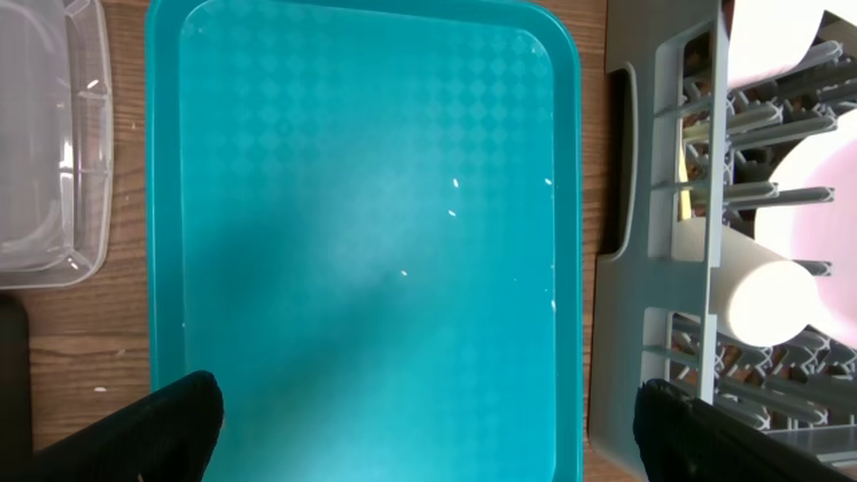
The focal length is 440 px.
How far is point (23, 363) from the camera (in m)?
0.262
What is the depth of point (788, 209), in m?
0.349
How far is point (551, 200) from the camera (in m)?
0.349
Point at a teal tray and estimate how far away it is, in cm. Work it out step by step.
Location: (364, 141)
Edge pixels: (149, 241), (580, 241)
Span in the image = 580 - 149 = 431 px
True span ≈ 30.1 cm
Depth = focal length * true span / span in the image = 440 * 30.1 / 431 = 30.7 cm
